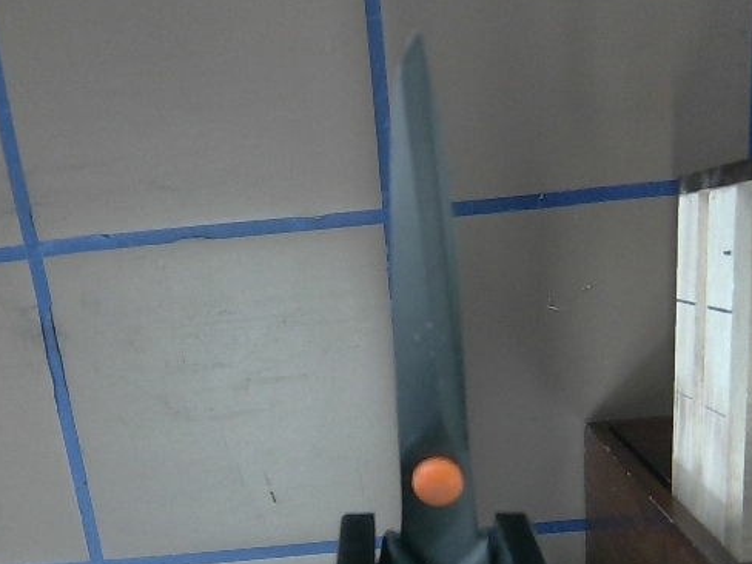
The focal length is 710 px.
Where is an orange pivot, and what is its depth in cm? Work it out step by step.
Location: (438, 478)
Edge pixels: (412, 481), (463, 481)
Span in pixels = 463 − 412 = 51 px
True span ≈ 1.0 cm
Distance from the camera = focal length × true span ÷ span in pixels = 710 × 1.0 ÷ 51 = 13.9 cm
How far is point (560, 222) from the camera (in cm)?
47.7
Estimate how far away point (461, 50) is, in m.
0.453
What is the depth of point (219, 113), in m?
0.461
